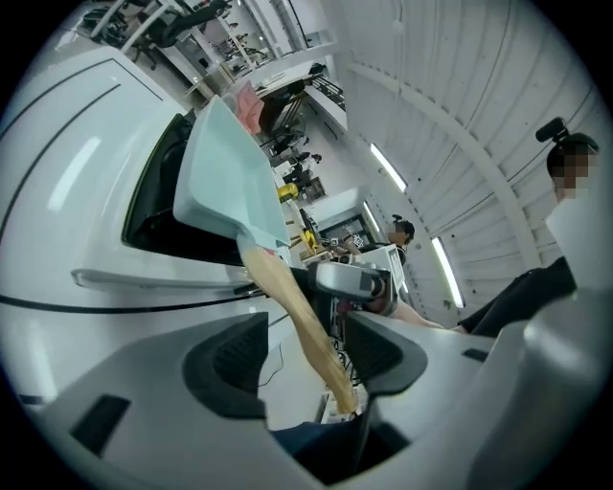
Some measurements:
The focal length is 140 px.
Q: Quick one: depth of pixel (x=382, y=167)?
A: about 268.4 cm
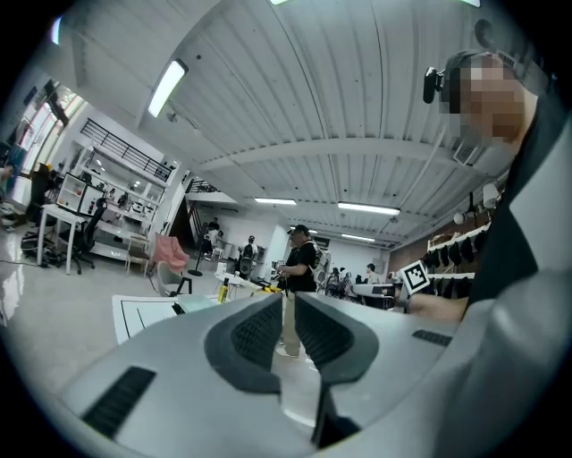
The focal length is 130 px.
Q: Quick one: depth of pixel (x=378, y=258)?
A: about 465.8 cm
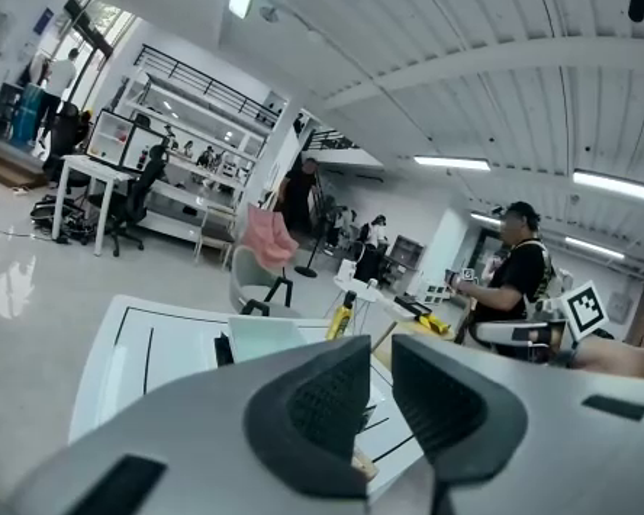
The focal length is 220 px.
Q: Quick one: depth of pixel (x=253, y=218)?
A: about 290.6 cm
